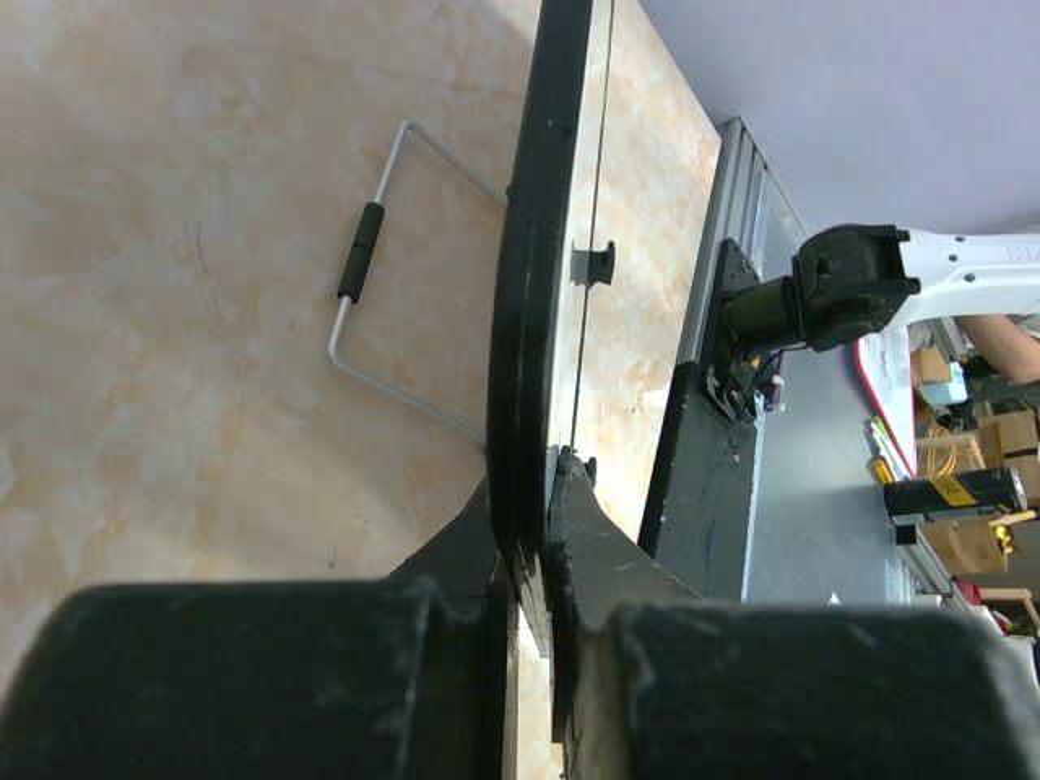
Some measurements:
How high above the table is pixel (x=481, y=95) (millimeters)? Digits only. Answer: 0
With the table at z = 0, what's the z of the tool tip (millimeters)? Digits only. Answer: 145
